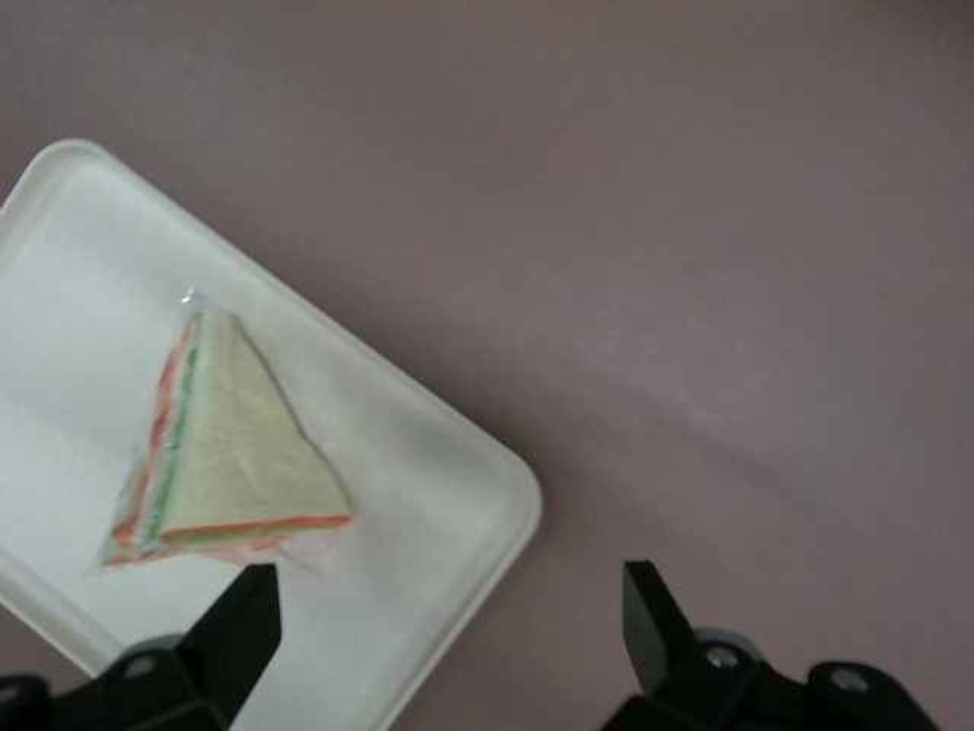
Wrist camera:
Lateral shift needed to align the end effector with the tray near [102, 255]? Use cm. Positive means left. +23.8
Please estimate how far the tray lies ahead of the gripper tips along its pointing axis. Use cm. 22.4
My camera shows the tray; should I move up or down in this frame to point straight at it? up
